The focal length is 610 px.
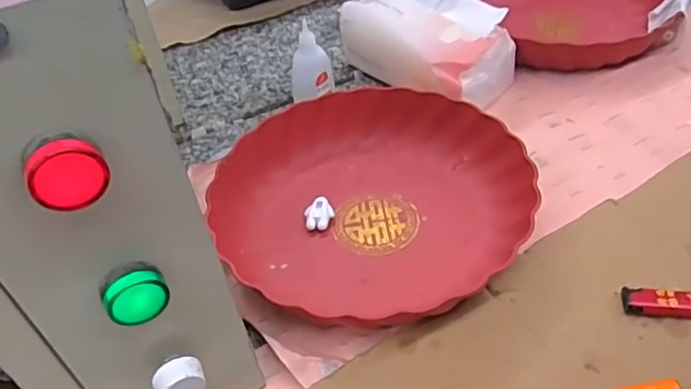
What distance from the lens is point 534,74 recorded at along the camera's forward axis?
61.4cm

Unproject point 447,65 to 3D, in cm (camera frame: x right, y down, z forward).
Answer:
(9.2, -11.6, 55.3)

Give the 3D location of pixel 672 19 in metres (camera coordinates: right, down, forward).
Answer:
(0.330, -0.176, 0.607)

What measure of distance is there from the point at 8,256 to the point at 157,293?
62 mm

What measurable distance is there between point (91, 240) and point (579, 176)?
0.400m

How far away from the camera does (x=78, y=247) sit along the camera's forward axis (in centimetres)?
26.5

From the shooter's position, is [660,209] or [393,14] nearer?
[660,209]

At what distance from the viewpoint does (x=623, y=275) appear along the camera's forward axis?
432 mm

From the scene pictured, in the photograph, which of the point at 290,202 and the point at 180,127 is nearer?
the point at 290,202

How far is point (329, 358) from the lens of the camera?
1.332 ft

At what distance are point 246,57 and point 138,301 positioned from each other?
1.571 feet

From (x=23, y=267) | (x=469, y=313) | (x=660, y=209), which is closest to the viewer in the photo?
(x=23, y=267)

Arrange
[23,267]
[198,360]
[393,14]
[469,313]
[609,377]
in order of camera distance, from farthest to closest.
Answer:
[393,14] > [469,313] > [609,377] > [198,360] > [23,267]

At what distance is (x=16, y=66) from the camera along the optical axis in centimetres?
21.3

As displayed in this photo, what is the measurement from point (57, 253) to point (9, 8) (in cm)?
10.5

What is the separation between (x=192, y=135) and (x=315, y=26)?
0.227 metres

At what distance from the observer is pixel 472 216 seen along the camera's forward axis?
48.2 centimetres

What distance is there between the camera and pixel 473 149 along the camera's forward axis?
52.6cm

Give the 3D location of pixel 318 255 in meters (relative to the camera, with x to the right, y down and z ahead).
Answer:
(-0.021, 0.047, 0.481)

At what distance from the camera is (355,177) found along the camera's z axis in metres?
0.547

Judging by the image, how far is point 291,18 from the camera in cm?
77.2

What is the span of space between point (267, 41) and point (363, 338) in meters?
0.431

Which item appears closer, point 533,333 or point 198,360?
point 198,360
